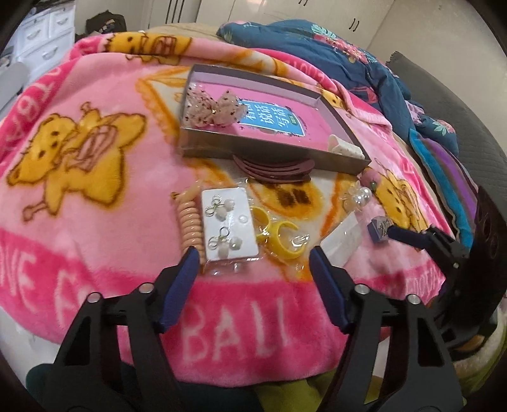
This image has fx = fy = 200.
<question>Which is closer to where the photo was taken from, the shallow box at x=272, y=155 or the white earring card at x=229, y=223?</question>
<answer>white earring card</answer>
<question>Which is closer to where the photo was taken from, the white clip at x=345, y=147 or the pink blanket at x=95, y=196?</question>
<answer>pink blanket</answer>
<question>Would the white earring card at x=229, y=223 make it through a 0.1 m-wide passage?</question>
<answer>Yes.</answer>
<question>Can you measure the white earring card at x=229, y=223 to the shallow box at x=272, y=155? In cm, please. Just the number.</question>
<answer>11.3</answer>
